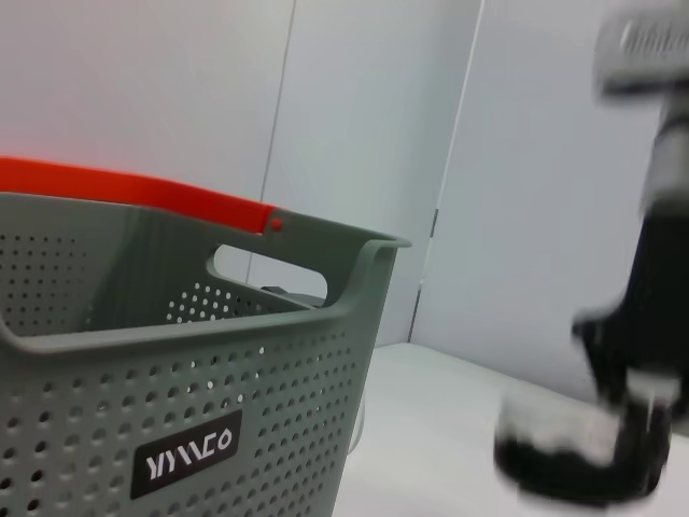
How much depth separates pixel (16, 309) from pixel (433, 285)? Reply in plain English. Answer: Looks like 20.3 inches.
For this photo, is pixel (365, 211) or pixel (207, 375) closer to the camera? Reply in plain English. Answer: I'd say pixel (207, 375).
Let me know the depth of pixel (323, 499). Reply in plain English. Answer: It's about 15.3 inches away.
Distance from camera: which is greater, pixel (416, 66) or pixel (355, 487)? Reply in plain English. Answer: It's pixel (416, 66).
